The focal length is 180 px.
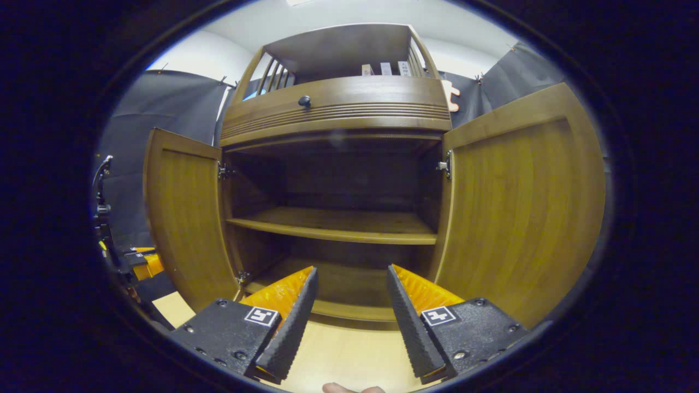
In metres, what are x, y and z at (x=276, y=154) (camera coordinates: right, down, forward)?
(-0.253, -0.178, 0.536)

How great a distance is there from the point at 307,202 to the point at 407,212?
405mm

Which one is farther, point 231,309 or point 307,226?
point 307,226

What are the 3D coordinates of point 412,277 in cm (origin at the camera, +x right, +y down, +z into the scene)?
(4.9, 6.9, 12.2)

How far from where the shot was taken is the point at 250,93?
0.801 m

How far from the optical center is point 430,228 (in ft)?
1.250

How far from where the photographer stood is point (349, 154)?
2.203 feet

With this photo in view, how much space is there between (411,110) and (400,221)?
0.319 m

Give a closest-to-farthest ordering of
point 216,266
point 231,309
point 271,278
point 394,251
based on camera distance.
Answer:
point 231,309 < point 216,266 < point 271,278 < point 394,251

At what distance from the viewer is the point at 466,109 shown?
2.557ft

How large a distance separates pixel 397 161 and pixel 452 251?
0.471 m

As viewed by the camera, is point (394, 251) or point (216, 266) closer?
point (216, 266)

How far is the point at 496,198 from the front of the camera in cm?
14.8

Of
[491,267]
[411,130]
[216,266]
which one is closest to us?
[491,267]

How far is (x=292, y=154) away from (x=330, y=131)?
328 mm

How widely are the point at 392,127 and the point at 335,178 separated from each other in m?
0.433

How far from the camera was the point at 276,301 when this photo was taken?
0.289 ft

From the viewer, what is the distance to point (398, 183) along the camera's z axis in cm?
64.6

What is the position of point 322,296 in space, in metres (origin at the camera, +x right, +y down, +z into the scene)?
(-0.092, 0.354, 0.486)

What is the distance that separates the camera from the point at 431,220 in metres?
0.390

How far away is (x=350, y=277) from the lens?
62.1 centimetres

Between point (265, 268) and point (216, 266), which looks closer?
point (216, 266)

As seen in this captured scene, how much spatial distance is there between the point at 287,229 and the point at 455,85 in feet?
4.429
